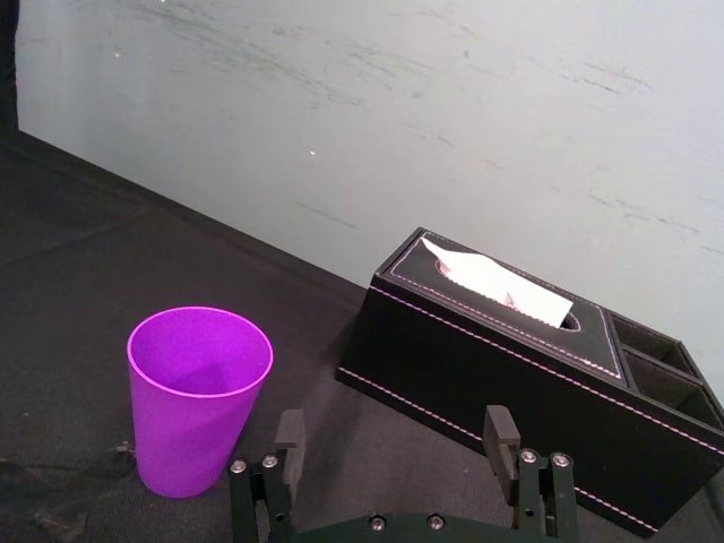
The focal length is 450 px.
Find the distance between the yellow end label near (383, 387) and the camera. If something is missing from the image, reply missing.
missing

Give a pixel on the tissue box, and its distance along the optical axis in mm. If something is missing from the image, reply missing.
(498, 351), 282 mm

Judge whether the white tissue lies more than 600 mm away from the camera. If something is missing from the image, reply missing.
Nope.

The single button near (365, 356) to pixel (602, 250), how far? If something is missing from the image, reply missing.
missing

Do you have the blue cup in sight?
Nope.

